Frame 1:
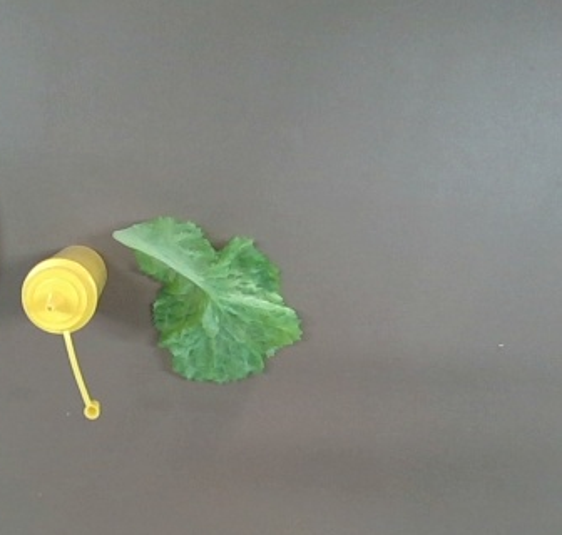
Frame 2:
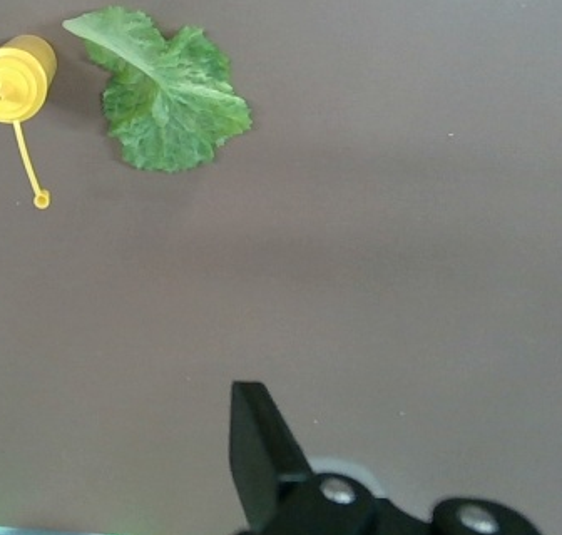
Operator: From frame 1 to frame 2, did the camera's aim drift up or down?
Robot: Down
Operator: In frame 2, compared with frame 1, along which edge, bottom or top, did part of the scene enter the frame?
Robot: Bottom
